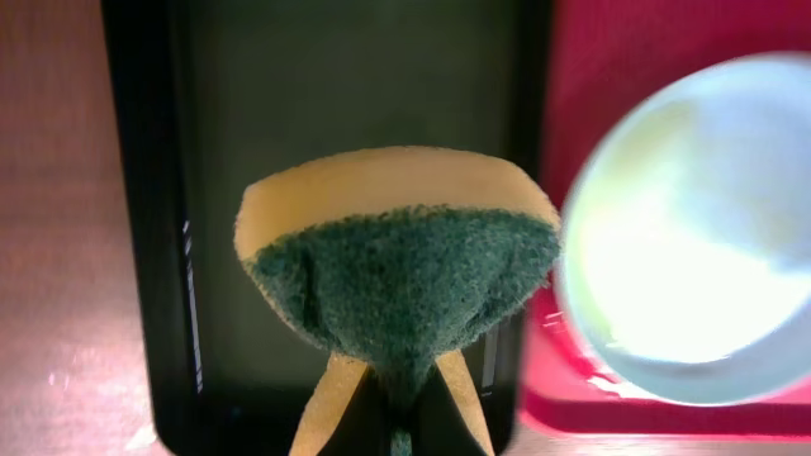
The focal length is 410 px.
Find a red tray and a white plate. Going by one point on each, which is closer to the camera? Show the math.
Red tray: at (631, 43), depth ≈ 20.8 cm
White plate: at (686, 265), depth ≈ 23.3 cm
Comparison: 20.8 < 23.3
Closer to the camera: red tray
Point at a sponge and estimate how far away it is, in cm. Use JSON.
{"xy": [395, 241], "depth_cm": 6.7}
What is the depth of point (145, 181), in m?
0.192
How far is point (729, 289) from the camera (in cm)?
23.6
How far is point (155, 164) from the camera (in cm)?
19.9
